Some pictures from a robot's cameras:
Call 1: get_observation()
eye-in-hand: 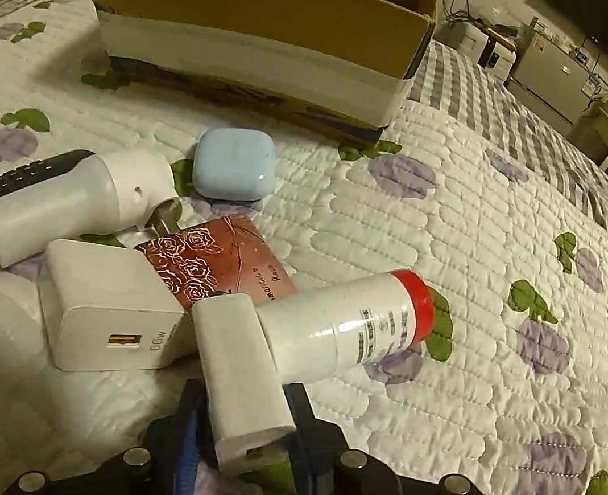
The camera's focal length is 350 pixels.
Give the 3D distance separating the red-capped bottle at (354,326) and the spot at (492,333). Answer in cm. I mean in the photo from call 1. 10.3 centimetres
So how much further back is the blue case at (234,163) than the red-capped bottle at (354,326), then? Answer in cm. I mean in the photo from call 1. 6.9 centimetres
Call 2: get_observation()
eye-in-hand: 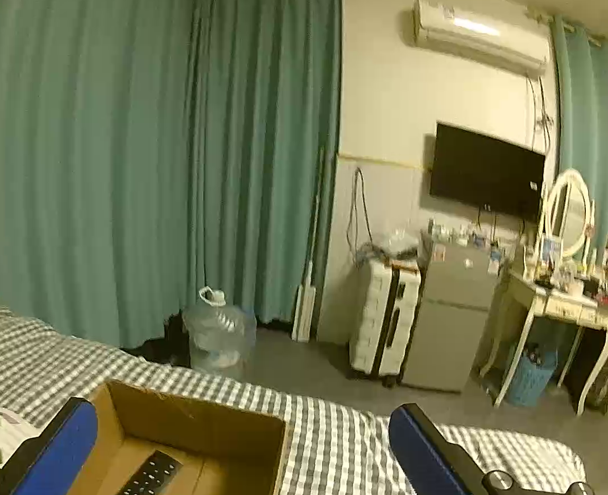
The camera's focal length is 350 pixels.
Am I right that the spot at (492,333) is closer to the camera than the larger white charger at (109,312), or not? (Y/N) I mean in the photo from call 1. N
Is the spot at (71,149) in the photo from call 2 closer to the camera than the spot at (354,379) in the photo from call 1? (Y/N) N
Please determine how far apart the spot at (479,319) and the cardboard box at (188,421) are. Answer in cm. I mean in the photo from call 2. 170.9 centimetres
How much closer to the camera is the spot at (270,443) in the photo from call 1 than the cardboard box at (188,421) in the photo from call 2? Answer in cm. 27.1 centimetres
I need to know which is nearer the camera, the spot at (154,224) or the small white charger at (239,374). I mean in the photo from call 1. the small white charger at (239,374)
